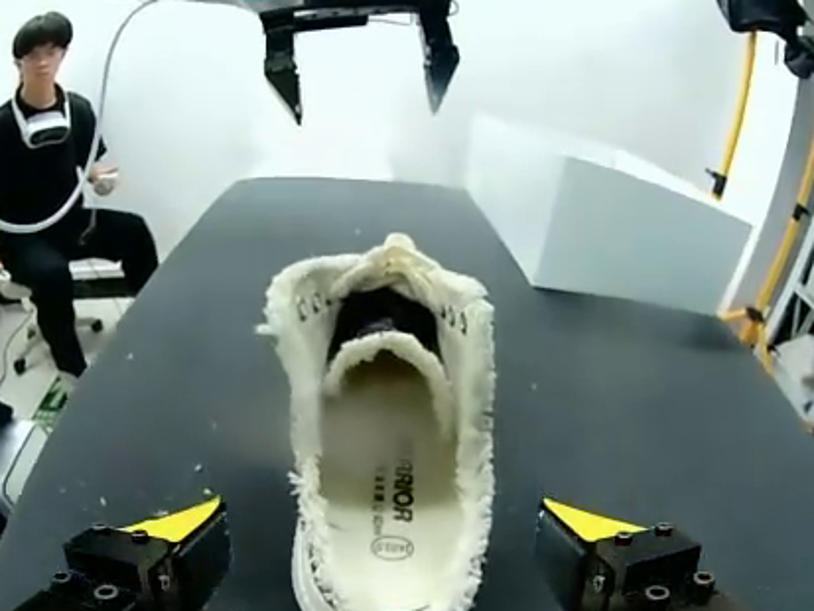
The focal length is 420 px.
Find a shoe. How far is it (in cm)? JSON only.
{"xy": [359, 452], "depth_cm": 19.1}
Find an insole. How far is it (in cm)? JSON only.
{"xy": [391, 495], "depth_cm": 17.9}
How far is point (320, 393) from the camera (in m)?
0.165
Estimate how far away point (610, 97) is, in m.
1.236
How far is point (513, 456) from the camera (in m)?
0.230
